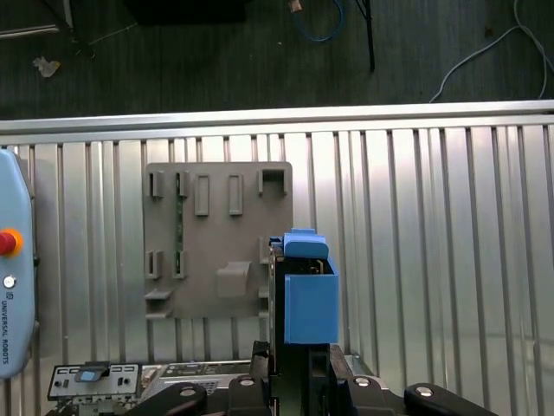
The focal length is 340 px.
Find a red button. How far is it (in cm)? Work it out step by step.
Pixel: (9, 243)
Edges: (8, 232), (8, 254)
Apparent size = 254 − 232 = 22 px
True size ≈ 2.7 cm
Depth = focal length × true size / apparent size = 340 × 2.7 / 22 = 41.7 cm
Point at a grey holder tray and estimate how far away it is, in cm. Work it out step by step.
Pixel: (212, 214)
Edges: (217, 163), (219, 317)
Apparent size = √((219 − 217)² + (317 − 163)²) = 154 px
True size ≈ 21.4 cm
Depth = focal length × true size / apparent size = 340 × 21.4 / 154 = 47.2 cm
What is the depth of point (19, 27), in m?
1.302
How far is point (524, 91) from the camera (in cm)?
137.0
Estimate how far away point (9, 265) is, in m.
0.434
